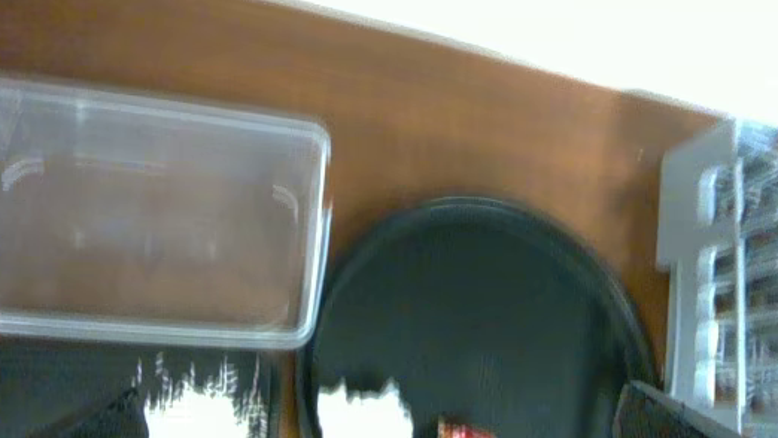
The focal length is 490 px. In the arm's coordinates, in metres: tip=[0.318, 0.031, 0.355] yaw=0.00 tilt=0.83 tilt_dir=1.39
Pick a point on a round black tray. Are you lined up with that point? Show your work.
Round black tray: at (477, 310)
Going straight down, the gripper lands at: (305, 416)
Error right in the picture ≈ 0.170 m
Error up in the picture ≈ 0.105 m
Picture right, in the arm's axes = (cos(yaw), sin(yaw)) = (cos(0.00), sin(0.00)) = (1.000, 0.000)
Picture up, in the arm's axes = (-sin(yaw), cos(yaw)) = (0.000, 1.000)
Move = error right · picture right + error up · picture up = 0.170 · (1.000, 0.000) + 0.105 · (0.000, 1.000) = (0.170, 0.105) m
Target = tip + move = (0.318, 0.031) + (0.170, 0.105) = (0.488, 0.136) m
Length of the move = √(0.170² + 0.105²) = 0.200 m
Lined up (within 0.02 m)? 0.200 ≥ 0.02, so no
